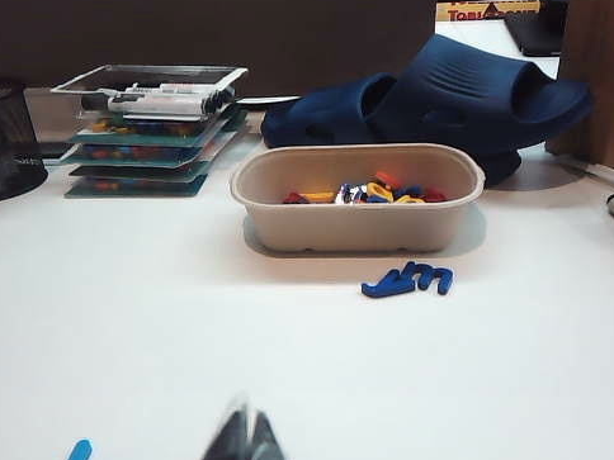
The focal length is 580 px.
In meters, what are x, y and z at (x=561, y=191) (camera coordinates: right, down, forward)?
(0.222, -0.033, 0.506)

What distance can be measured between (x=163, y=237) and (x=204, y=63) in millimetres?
307

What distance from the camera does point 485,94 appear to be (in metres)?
0.481

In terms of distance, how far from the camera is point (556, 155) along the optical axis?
568 mm

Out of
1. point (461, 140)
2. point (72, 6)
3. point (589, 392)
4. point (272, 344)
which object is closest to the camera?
point (589, 392)

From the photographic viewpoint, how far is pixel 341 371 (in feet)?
1.087

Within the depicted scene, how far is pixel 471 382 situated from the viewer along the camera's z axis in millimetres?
319

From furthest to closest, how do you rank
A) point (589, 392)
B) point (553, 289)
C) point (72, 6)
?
1. point (72, 6)
2. point (553, 289)
3. point (589, 392)

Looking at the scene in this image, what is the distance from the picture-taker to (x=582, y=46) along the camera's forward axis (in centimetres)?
51.0

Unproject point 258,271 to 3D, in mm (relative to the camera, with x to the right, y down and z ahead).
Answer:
(-36, 31, 423)

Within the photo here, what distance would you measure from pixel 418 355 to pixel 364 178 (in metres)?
0.196

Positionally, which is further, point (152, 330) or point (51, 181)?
point (51, 181)

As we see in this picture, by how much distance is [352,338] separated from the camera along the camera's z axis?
35.4 centimetres

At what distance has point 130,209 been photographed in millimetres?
520

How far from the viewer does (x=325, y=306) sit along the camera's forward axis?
0.384m

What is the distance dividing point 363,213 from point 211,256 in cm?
12.5

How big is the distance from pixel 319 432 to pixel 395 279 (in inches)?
5.26

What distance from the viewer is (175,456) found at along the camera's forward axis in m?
0.288

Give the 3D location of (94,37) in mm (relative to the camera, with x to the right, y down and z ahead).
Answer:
(-257, -233, 688)

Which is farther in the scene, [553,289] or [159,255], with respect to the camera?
[159,255]

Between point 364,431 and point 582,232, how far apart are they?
257 mm

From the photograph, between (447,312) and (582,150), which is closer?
(447,312)

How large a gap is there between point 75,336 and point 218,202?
192 mm
